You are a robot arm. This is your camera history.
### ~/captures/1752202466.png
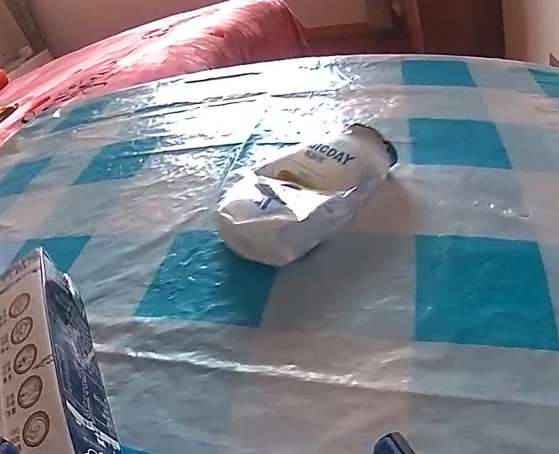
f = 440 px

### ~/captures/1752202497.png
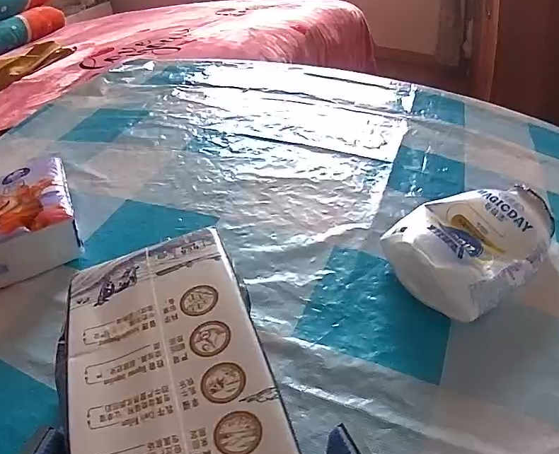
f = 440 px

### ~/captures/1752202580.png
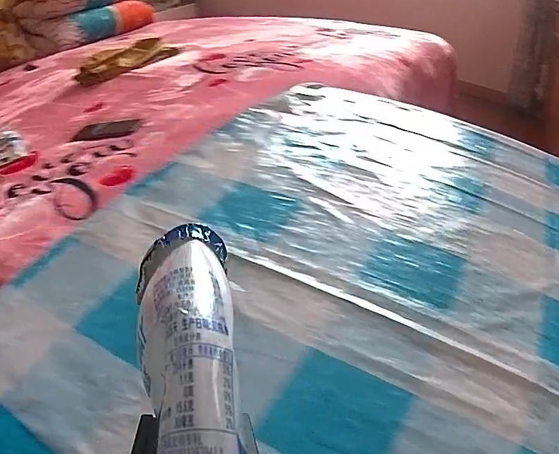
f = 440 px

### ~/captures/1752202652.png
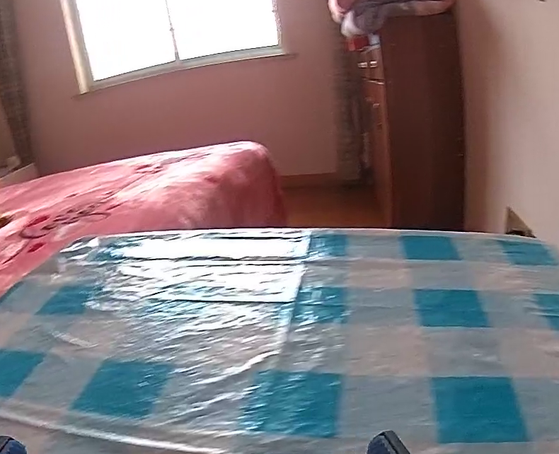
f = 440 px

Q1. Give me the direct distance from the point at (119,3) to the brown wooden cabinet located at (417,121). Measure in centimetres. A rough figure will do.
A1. 222 cm

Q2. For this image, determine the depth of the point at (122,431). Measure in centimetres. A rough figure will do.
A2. 22 cm

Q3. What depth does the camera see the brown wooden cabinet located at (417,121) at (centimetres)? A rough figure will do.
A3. 155 cm

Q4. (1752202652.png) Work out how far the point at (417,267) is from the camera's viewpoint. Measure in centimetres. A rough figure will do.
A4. 39 cm

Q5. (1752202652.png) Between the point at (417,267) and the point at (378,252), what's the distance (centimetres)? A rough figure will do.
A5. 5 cm

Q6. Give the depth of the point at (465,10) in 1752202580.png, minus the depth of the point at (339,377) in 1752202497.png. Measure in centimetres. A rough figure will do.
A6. 204 cm

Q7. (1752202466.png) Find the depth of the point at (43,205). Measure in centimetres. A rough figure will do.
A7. 28 cm

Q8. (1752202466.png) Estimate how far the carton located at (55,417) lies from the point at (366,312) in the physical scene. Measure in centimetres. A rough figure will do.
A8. 11 cm

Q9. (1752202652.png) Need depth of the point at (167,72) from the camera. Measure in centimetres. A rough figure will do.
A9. 268 cm

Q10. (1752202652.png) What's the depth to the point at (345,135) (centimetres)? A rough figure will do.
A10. 260 cm

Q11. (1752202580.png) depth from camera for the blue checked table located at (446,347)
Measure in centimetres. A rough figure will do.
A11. 20 cm

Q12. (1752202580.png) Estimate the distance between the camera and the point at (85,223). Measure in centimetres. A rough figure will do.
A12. 28 cm

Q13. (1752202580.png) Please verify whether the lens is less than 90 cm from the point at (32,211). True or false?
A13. True

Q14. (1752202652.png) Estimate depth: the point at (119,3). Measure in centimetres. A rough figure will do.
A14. 261 cm

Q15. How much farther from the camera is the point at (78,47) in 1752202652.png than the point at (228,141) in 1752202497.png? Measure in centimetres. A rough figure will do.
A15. 242 cm

